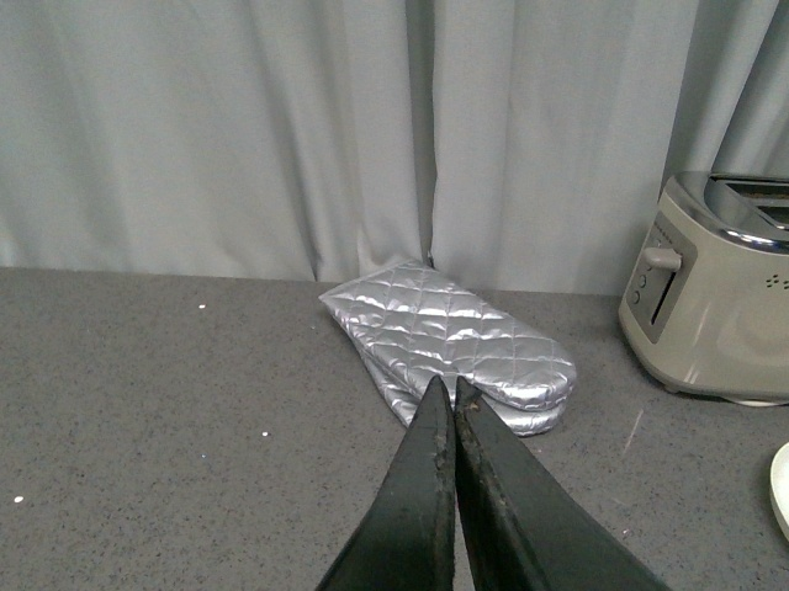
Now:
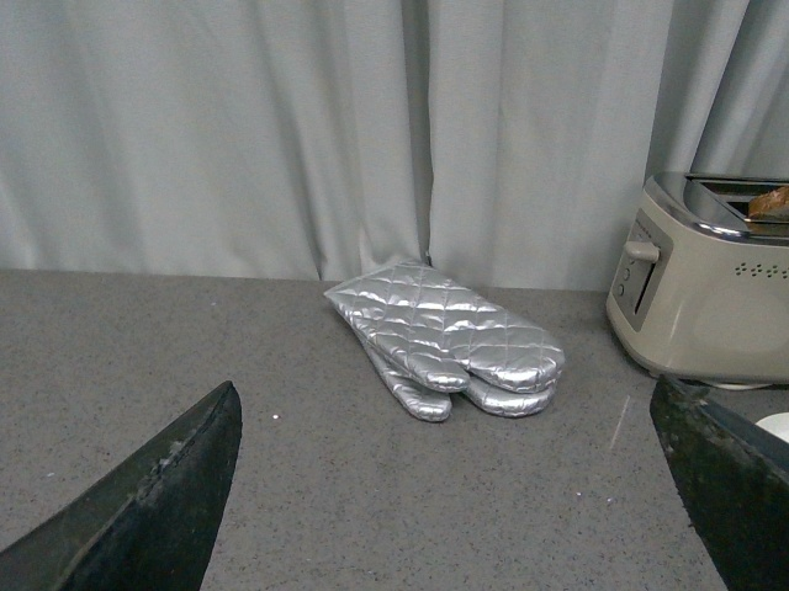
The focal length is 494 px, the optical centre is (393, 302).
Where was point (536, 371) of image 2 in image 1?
[546, 387]
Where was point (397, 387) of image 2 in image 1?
[396, 402]
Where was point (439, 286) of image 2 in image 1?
[442, 290]
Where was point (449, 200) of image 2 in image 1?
[453, 198]
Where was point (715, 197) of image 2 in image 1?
[743, 201]
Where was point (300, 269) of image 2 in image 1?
[294, 269]
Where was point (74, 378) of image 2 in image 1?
[50, 389]
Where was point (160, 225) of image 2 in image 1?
[146, 222]
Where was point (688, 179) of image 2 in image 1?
[712, 179]
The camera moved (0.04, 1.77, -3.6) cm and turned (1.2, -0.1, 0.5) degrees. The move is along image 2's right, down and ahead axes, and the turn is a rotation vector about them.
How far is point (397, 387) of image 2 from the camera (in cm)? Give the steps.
Same point in image 1: (396, 402)
Lens distortion: small
Corrected for the turn = (396, 402) rotated by (-1.2, 0.1, -0.5) degrees = (398, 413)
Disparity in y = 413 - 387 = 26 px
Pixels from centre = 413 - 302 = 111 px
Depth = (focal length × move down - pixels from centre × move ahead) / disparity = (494 × 1.77 - 111 × (-3.6)) / 26 = (874.38 - (-399.6)) / 26 = 1273.98 / 26 = 49.0 cm
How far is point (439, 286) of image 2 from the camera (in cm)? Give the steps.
Same point in image 1: (442, 290)
Lens distortion: small
Corrected for the turn = (442, 290) rotated by (-1.2, 0.1, -0.5) degrees = (443, 300)
Disparity in y = 300 - 286 = 14 px
Pixels from centre = 300 - 302 = -2 px
Depth = (focal length × move down - pixels from centre × move ahead) / disparity = (494 × 1.77 - (-2) × (-3.6)) / 14 = (874.38 - 7.2) / 14 = 867.18 / 14 = 61.9 cm
